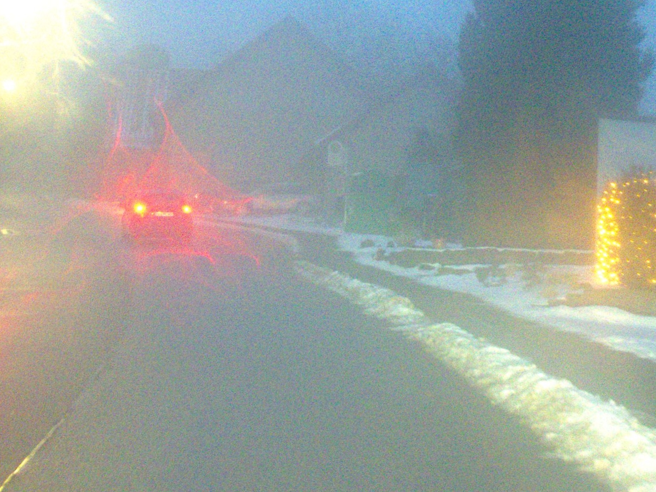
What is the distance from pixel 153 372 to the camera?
47.3ft

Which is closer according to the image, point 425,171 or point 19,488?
point 19,488

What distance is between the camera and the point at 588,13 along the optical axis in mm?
38701

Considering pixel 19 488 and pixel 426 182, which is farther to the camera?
pixel 426 182

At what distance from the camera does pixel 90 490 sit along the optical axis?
864 centimetres

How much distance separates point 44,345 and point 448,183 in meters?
37.1

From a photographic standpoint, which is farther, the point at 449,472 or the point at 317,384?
the point at 317,384

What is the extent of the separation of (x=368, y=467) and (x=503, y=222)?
30134mm

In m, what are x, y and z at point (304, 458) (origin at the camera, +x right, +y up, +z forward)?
(-0.14, -1.27, 9.79)

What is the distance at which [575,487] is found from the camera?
8874 mm

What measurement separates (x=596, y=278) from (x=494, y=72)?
43.1 ft

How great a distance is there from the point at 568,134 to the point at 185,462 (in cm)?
2964

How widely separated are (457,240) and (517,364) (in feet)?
56.9

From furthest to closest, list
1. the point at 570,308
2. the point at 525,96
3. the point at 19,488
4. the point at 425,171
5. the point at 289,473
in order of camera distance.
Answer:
the point at 425,171
the point at 525,96
the point at 570,308
the point at 289,473
the point at 19,488

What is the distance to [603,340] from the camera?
18148 millimetres

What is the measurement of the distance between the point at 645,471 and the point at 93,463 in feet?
10.5

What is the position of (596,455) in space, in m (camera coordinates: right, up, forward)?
(1.60, -1.24, 9.66)

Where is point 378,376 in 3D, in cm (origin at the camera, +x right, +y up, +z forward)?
(43, -110, 1384)

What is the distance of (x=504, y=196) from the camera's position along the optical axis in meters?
39.3

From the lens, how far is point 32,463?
945 centimetres

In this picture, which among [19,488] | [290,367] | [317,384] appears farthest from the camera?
[290,367]

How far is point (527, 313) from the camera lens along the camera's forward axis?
2210 cm

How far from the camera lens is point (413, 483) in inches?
358
